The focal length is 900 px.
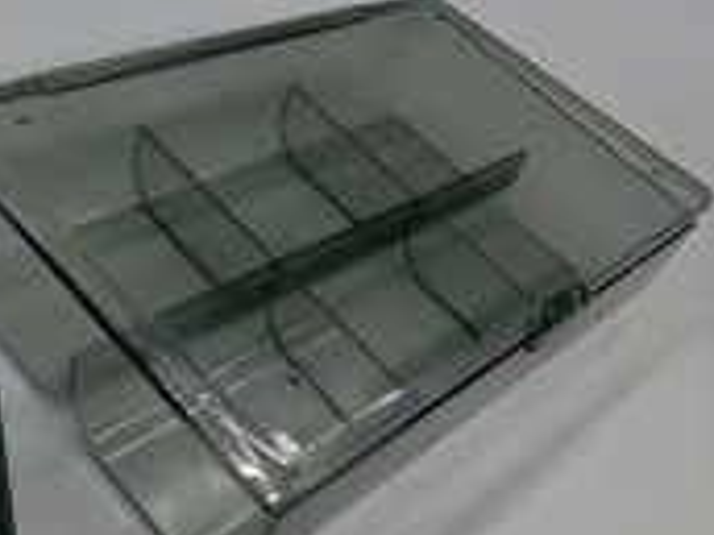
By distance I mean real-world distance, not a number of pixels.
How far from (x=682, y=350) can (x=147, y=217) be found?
0.186 metres

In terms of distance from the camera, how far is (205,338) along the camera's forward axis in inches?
9.35

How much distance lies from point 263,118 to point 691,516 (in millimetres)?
181

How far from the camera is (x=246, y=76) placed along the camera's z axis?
27.5cm

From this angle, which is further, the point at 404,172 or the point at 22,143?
the point at 404,172

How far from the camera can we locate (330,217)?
30.1 cm

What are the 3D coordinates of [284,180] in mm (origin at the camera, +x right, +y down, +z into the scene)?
(-24, -29, 307)

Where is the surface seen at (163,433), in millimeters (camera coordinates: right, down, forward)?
(-40, 35, 186)

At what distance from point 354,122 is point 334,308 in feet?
0.307

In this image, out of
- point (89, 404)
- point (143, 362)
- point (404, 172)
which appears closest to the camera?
point (143, 362)

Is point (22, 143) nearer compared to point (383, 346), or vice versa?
point (22, 143)

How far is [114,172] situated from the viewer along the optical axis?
25.7 cm

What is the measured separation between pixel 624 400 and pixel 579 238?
0.190 ft

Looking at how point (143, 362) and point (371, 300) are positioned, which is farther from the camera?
point (371, 300)

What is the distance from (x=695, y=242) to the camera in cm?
36.4

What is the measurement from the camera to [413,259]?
0.293 meters

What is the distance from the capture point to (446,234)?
1.001ft

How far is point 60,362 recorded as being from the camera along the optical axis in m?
0.202

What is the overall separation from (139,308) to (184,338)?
5.3 cm

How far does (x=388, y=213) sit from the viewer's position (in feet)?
0.878

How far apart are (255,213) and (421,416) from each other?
0.392ft

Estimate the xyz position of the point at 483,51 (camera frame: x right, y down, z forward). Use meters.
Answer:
(0.043, -0.072, 0.312)

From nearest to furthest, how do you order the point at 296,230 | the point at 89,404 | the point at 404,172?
the point at 89,404, the point at 296,230, the point at 404,172
